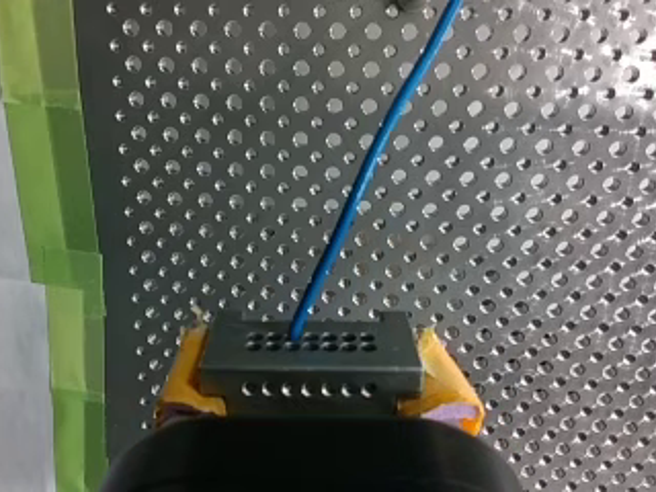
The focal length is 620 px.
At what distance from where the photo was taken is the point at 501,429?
1.380 feet

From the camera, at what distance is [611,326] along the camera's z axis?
0.392m

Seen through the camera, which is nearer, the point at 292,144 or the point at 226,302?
the point at 292,144

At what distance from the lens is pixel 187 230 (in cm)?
39.3

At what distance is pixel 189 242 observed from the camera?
39.8 centimetres

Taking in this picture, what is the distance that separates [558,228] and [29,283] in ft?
1.133

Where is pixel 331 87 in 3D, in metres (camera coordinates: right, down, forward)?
(0.002, -0.092, 0.360)

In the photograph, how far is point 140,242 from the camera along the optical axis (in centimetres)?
39.8

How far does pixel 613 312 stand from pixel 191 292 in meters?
0.268

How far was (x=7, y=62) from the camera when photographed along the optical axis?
0.370 metres

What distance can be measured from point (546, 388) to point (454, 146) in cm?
17.2

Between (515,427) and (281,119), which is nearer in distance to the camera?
(281,119)

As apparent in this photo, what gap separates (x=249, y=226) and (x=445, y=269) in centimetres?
12.6

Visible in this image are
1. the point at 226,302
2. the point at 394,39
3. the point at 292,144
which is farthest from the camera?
the point at 226,302

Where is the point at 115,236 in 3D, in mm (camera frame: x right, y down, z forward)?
(-139, -6, 398)

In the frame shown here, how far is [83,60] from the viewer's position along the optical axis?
1.199 ft

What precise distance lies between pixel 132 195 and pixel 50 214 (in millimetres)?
58

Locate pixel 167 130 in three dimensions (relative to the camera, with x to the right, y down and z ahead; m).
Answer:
(-0.098, -0.070, 0.374)

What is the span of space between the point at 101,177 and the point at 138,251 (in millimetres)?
52

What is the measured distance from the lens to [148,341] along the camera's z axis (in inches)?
16.57

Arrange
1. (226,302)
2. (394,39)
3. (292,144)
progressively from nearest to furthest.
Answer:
1. (394,39)
2. (292,144)
3. (226,302)

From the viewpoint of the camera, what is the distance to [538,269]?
384 mm

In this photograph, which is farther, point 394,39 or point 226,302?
point 226,302
